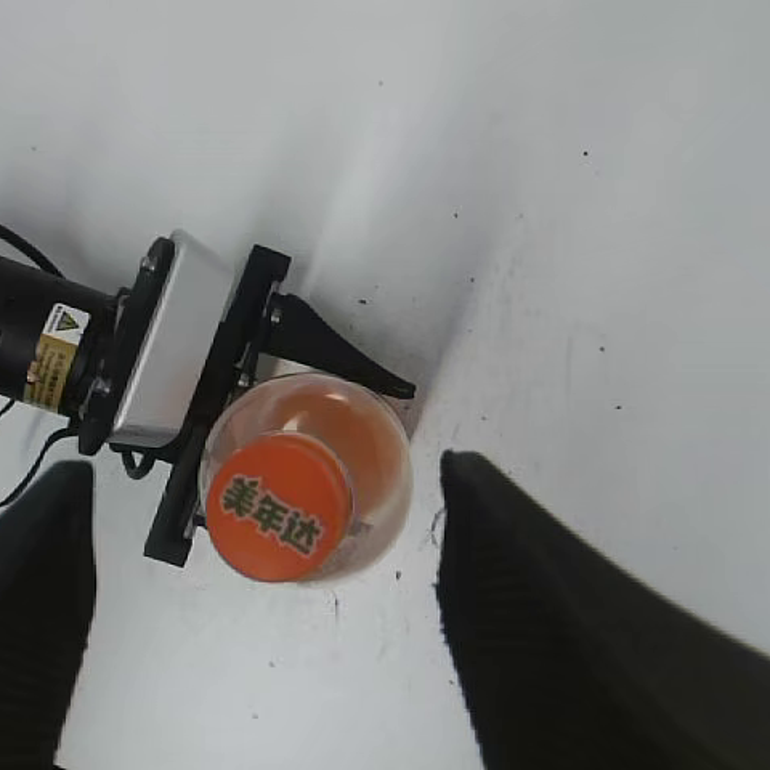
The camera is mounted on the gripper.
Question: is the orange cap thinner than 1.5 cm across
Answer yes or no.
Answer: no

